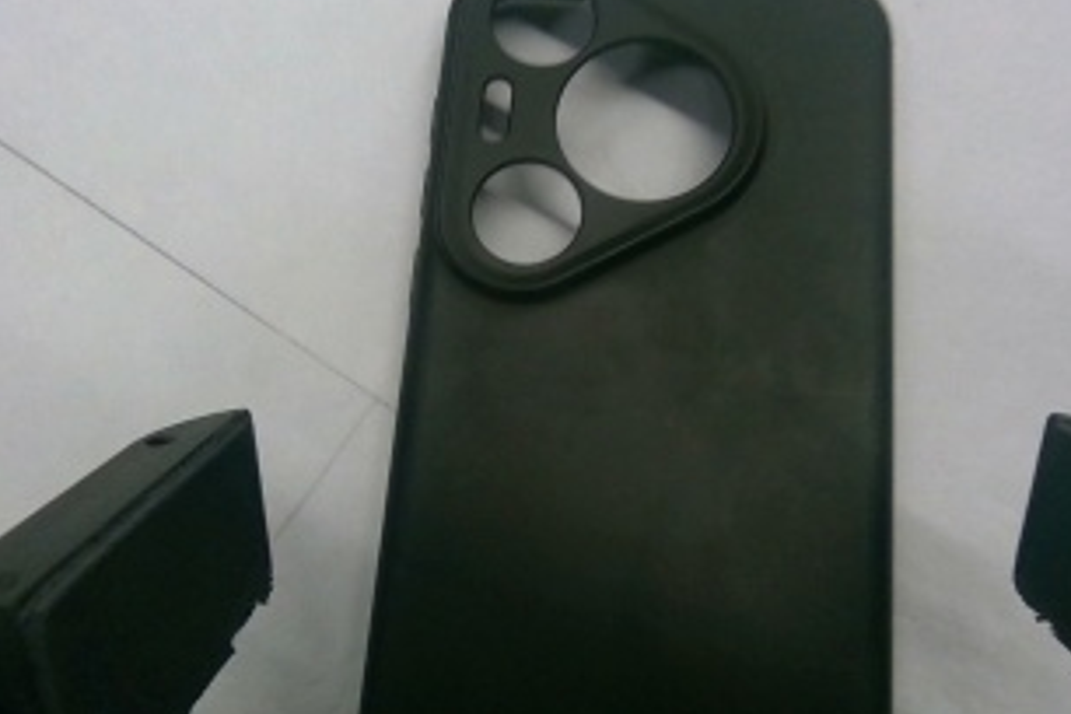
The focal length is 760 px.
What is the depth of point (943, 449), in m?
0.125
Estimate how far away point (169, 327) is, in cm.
13.3
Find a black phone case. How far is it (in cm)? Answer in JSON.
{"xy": [652, 414], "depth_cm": 11.8}
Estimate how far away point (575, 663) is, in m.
0.112
